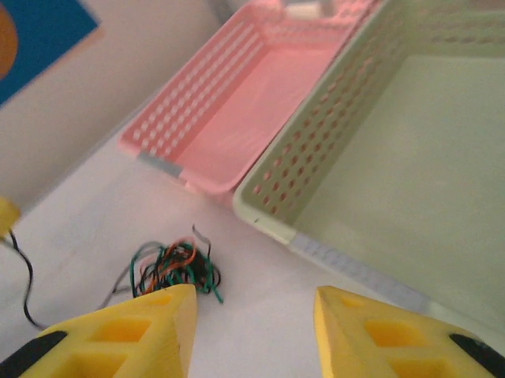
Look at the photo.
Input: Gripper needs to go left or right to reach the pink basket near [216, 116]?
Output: Left
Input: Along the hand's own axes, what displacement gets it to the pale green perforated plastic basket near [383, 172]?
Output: Right: 12 centimetres, then down: 4 centimetres, then forward: 19 centimetres
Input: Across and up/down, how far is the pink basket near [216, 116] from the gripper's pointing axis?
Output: Left: 6 centimetres, then down: 4 centimetres
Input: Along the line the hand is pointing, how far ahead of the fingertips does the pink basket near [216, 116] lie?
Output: 38 centimetres
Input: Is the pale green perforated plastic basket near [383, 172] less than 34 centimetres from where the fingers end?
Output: Yes
